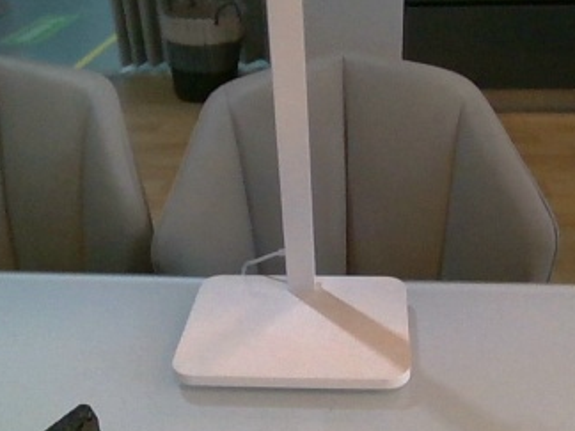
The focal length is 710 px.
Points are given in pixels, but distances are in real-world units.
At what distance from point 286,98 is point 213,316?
0.790 ft

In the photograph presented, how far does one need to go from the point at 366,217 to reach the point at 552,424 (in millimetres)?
440

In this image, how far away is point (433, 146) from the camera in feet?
3.002

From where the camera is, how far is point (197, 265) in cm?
91.2

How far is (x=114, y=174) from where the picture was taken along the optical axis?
3.099 feet

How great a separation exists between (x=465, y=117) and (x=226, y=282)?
37.4 cm

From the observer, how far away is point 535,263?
33.65 inches

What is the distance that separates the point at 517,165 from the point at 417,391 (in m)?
0.375

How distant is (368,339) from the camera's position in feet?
2.249

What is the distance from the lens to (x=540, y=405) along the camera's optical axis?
61.1 cm

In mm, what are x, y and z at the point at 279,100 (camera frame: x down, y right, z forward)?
(-102, -6, 646)

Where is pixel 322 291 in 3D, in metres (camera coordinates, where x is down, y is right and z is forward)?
(0.084, 0.038, 0.767)

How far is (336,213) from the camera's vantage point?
985mm

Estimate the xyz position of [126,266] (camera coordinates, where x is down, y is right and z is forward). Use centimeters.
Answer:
(7.0, -21.2, 95.1)

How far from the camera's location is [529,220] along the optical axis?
858mm

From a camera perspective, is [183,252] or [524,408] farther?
[183,252]

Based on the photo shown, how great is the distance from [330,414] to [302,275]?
17.4 cm

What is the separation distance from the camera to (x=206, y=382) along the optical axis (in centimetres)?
65.7

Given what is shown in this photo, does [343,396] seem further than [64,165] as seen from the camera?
No

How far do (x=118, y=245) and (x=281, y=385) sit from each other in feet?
1.274

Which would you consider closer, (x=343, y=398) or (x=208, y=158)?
(x=343, y=398)
